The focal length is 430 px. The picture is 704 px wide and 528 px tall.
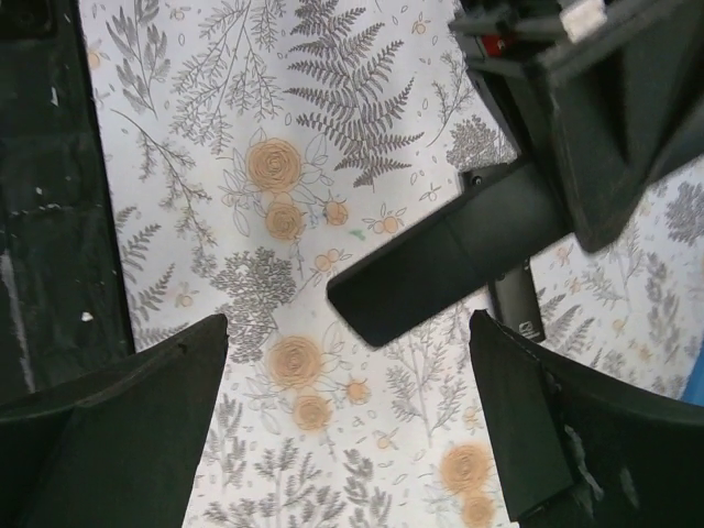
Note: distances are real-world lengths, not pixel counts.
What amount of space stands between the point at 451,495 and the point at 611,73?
0.34 metres

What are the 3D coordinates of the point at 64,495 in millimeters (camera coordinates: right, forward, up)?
(-45, 66, -35)

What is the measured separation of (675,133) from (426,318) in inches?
4.20

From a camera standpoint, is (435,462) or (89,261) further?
(435,462)

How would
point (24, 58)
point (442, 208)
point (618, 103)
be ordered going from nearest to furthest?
point (618, 103) < point (442, 208) < point (24, 58)

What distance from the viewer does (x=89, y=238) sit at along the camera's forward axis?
0.29m

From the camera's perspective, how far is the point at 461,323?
354 mm

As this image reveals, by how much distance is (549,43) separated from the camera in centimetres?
10.9

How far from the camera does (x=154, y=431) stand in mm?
95

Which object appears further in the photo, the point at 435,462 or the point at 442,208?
the point at 435,462

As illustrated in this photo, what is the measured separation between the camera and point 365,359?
338 millimetres

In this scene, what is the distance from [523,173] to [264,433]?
264mm

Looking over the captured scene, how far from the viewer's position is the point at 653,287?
15.54 inches

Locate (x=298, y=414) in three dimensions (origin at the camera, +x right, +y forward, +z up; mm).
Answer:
(-41, 328, -111)

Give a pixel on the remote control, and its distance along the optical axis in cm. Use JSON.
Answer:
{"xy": [440, 265], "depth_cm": 16.9}

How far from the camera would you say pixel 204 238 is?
1.012ft

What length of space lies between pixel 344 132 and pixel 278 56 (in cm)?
7.2

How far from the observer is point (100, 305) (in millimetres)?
298

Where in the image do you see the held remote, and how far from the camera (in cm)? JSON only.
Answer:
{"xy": [517, 311], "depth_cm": 34.9}
